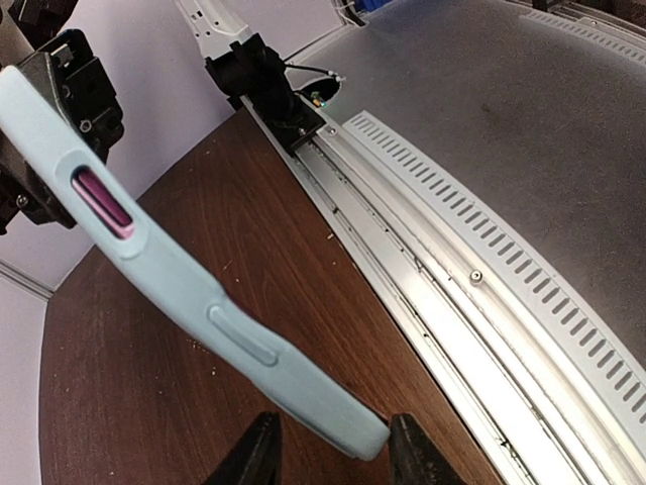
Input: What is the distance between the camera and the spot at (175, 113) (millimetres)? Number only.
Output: 598
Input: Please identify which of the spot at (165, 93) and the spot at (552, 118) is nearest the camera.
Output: spot at (552, 118)
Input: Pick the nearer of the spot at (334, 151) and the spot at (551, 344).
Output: spot at (551, 344)
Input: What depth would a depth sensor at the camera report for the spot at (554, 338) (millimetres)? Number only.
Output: 207
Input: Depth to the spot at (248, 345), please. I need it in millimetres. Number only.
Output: 67
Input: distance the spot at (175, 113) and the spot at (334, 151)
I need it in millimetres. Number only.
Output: 401
